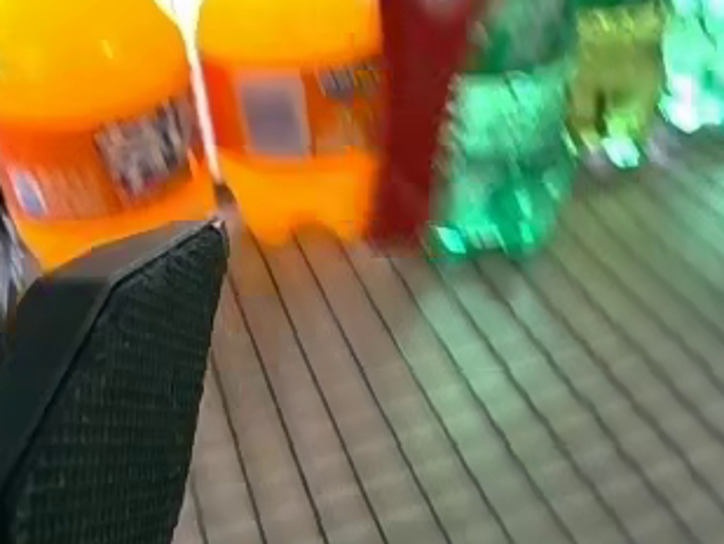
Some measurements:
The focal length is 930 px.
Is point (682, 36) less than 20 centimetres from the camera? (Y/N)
N
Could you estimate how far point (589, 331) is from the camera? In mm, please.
282 millimetres
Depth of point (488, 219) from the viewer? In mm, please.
312 millimetres
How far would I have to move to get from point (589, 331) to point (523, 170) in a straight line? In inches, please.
2.2 inches
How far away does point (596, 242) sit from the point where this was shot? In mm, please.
327 millimetres
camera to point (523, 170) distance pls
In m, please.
0.298 metres
